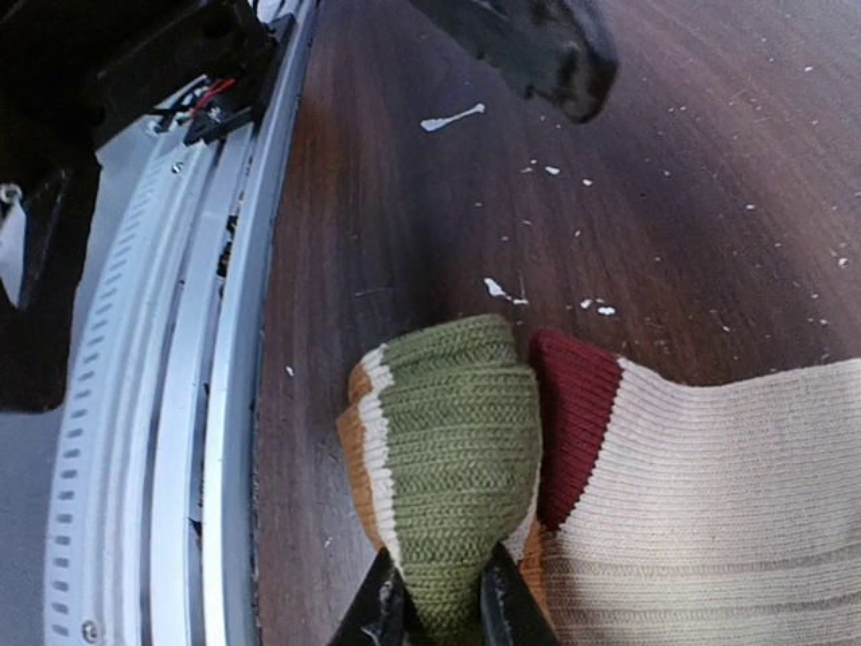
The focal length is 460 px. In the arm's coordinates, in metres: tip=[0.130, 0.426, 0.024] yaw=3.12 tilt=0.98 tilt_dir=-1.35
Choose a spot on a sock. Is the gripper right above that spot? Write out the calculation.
Sock: at (440, 423)
Where the gripper would land: (444, 565)
Offset right in the picture ≈ 0.008 m
Offset up in the picture ≈ 0.026 m
Picture right, in the arm's axes = (cos(yaw), sin(yaw)) = (cos(3.12), sin(3.12)) = (-1.000, 0.022)
Picture up, in the arm's axes = (-sin(yaw), cos(yaw)) = (-0.022, -1.000)
Move = offset right × picture right + offset up × picture up = 0.008 × (-1.000, 0.022) + 0.026 × (-0.022, -1.000) = (-0.009, -0.026) m
New position = tip + move = (0.130, 0.426) + (-0.009, -0.026) = (0.121, 0.400) m
Length of the move = √((-0.009)² + (-0.026)²) = 0.028 m
Lined up (within 0.02 m)? 0.028 ≥ 0.02, so no
